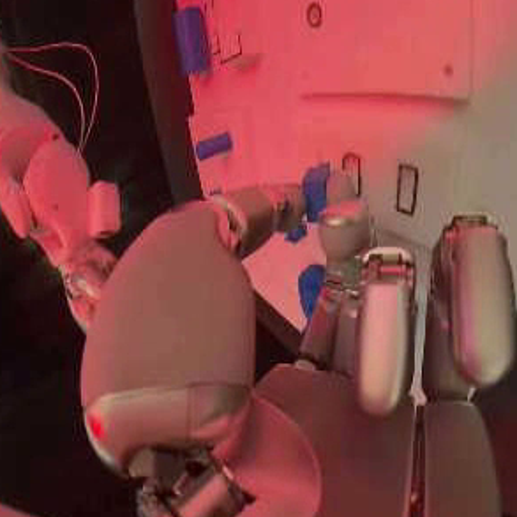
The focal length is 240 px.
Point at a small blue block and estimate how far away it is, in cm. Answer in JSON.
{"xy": [187, 25], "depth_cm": 19.6}
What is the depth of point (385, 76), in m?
0.107
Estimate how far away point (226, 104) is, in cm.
22.7
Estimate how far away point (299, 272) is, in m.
0.242
